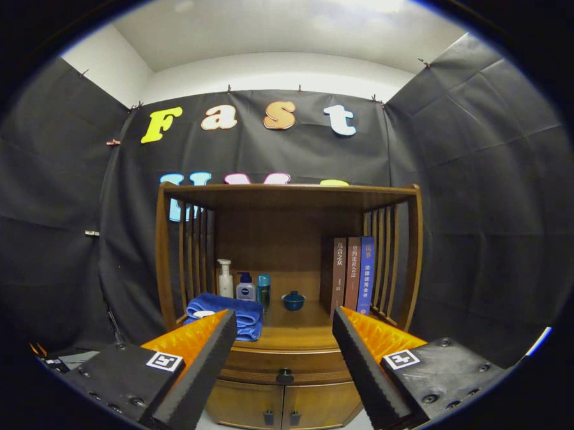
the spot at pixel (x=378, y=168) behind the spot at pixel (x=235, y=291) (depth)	0.53 meters
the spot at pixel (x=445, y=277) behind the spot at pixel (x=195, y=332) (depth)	0.62 meters
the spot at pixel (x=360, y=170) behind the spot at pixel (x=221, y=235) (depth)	0.43 meters
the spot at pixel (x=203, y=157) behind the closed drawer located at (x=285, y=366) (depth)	0.78 meters
